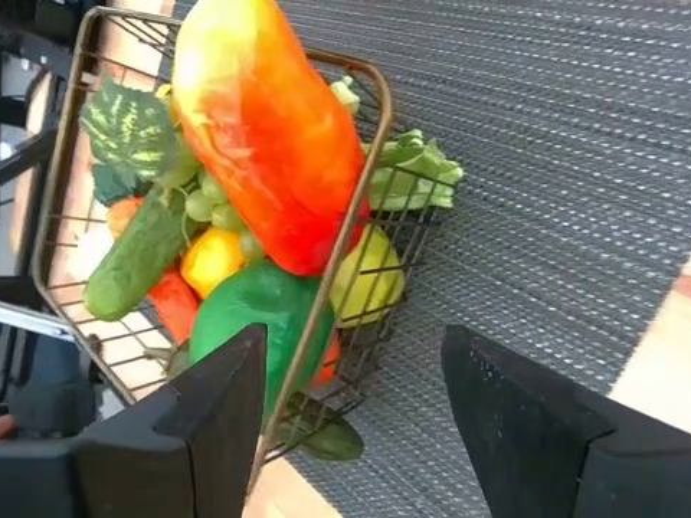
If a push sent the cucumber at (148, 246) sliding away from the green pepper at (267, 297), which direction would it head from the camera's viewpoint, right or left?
left

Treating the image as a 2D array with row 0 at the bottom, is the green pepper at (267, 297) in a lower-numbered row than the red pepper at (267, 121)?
yes

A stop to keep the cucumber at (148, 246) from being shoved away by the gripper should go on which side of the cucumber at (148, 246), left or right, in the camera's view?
left

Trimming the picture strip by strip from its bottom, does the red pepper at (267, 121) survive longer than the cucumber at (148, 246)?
yes

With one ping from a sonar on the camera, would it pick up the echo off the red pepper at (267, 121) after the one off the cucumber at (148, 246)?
no

